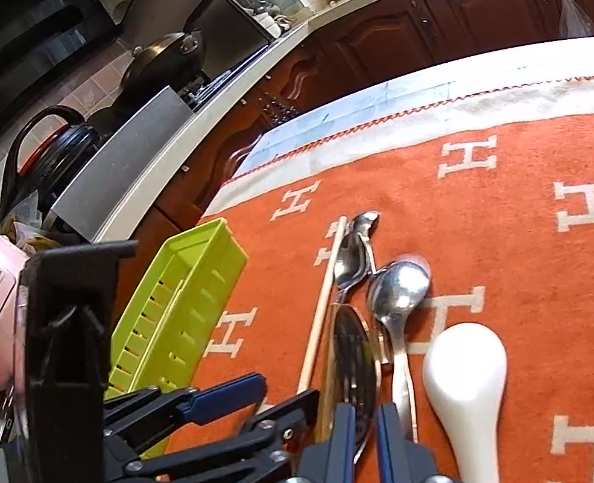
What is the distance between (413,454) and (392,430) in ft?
0.035

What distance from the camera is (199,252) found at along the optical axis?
0.391 meters

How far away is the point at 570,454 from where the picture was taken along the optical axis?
0.314ft

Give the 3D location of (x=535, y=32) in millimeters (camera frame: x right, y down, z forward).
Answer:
(623, -650, 777)

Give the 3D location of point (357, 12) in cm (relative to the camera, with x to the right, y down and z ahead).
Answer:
(14.2, -70.6, 95.7)

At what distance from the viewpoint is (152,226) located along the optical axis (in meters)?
0.566

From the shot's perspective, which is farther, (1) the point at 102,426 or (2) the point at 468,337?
(2) the point at 468,337

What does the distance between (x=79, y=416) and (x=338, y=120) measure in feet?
1.503

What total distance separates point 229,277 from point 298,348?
0.124 m

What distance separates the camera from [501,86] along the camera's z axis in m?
0.312

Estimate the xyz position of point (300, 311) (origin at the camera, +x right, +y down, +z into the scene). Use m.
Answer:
(0.002, 0.049, 0.255)

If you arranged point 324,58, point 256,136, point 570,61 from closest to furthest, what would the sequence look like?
point 570,61
point 256,136
point 324,58

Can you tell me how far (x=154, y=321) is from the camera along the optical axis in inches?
14.74

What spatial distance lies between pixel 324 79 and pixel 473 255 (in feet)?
3.289

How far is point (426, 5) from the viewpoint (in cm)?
86.5

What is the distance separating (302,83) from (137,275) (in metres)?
0.698

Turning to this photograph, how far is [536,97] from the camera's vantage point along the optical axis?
264 mm

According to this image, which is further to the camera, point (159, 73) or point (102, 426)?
point (159, 73)

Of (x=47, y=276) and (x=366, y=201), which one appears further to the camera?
(x=366, y=201)

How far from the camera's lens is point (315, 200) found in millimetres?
350

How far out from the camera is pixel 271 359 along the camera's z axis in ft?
0.790

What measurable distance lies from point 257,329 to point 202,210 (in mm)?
427

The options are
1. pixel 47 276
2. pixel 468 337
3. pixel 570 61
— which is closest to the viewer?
pixel 47 276
